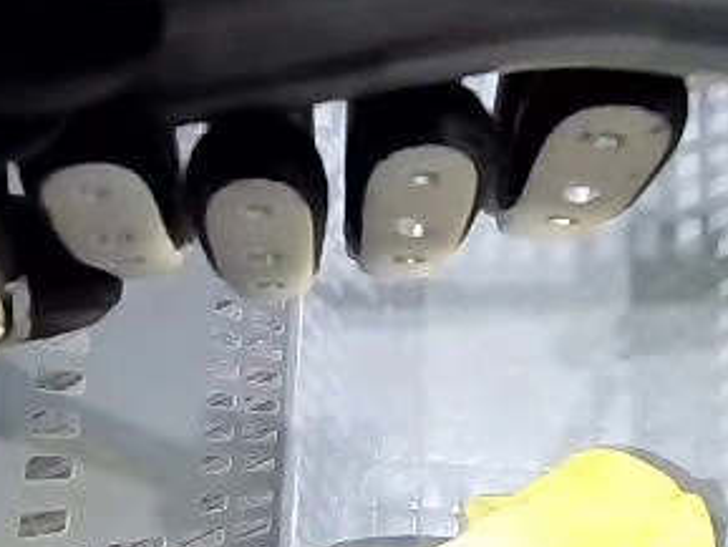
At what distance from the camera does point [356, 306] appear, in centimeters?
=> ~36 centimeters.
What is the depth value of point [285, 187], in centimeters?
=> ~8 centimeters.
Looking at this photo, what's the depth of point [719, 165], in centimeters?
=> ~33 centimeters.
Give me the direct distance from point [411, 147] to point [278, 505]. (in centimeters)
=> ~30 centimeters.
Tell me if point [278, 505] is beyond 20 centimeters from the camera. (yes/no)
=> Yes.
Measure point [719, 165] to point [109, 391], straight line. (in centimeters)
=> ~25 centimeters.
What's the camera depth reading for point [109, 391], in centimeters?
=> ~24 centimeters.
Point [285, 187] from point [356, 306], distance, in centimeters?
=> ~29 centimeters.
